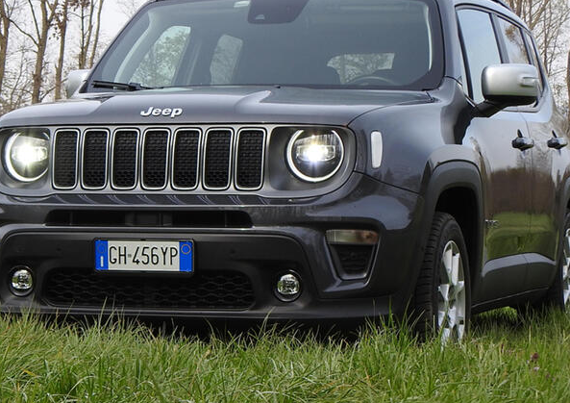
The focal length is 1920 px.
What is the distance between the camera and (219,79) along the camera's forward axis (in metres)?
10.6

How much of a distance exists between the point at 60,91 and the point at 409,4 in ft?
174

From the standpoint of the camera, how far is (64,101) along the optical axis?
31.3ft

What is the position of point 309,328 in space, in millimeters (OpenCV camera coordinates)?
(106, 537, 8128)

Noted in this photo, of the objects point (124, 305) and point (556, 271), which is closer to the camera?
point (124, 305)

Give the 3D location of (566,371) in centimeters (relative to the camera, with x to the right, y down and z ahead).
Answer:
(86, 52, 590)

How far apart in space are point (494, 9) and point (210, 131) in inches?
170

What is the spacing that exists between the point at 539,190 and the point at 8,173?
381 cm

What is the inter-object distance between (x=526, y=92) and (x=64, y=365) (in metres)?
4.48

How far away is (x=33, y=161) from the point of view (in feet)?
29.3

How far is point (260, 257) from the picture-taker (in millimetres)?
8033

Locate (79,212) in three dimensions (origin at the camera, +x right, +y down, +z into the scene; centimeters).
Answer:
(-92, 5, 862)

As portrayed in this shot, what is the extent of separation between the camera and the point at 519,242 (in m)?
11.0

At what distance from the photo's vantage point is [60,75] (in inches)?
2487

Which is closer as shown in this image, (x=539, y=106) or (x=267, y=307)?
(x=267, y=307)

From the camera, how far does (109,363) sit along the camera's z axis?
19.3ft

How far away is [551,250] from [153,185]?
174 inches

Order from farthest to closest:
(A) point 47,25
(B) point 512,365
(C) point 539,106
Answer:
(A) point 47,25
(C) point 539,106
(B) point 512,365

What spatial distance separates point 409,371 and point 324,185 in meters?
2.27

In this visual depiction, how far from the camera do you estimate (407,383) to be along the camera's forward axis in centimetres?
547

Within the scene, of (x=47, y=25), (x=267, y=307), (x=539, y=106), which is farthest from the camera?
(x=47, y=25)

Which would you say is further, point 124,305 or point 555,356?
point 124,305

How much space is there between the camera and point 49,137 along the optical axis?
882 centimetres
